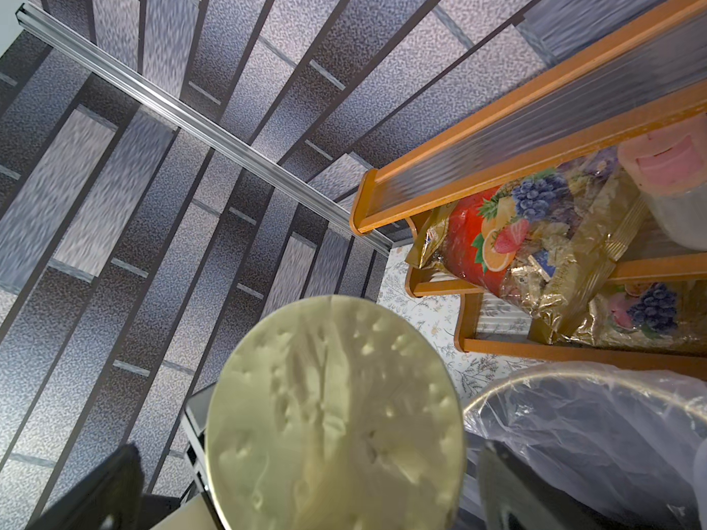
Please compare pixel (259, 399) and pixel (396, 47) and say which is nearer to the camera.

pixel (259, 399)

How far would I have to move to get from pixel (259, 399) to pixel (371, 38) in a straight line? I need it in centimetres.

53.0

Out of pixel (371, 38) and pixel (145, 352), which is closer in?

pixel (371, 38)

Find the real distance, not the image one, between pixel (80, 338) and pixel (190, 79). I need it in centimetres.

52.4

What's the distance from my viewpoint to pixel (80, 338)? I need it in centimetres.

58.3

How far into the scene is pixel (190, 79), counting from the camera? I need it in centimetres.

65.3

